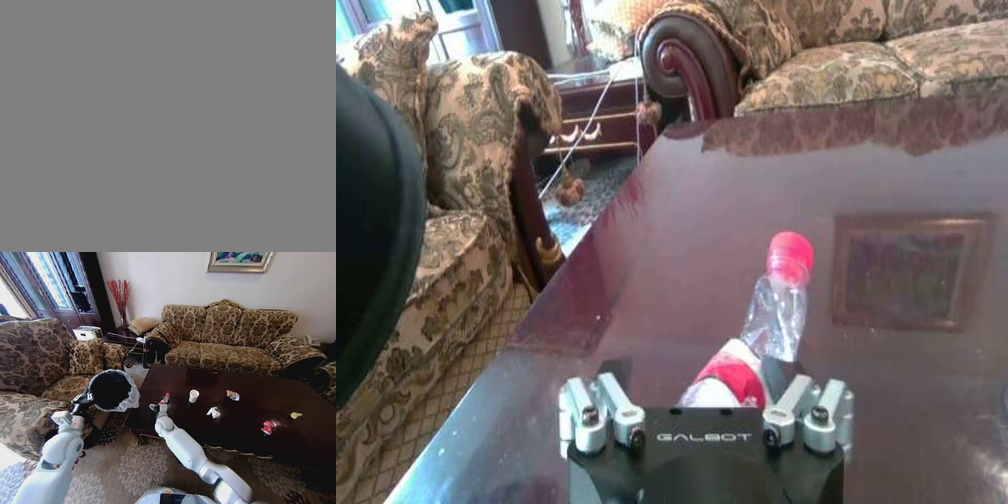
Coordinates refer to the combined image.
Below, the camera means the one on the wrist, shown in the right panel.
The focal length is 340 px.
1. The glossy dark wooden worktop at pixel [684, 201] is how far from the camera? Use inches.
About 19.9 in
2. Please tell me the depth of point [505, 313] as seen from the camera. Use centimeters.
About 83.2 cm
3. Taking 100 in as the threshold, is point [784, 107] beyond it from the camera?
No
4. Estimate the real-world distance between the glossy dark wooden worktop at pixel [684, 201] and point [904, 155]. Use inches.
About 12.7 in
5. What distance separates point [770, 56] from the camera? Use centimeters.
About 118.2 cm
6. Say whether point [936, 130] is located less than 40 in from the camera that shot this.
Yes
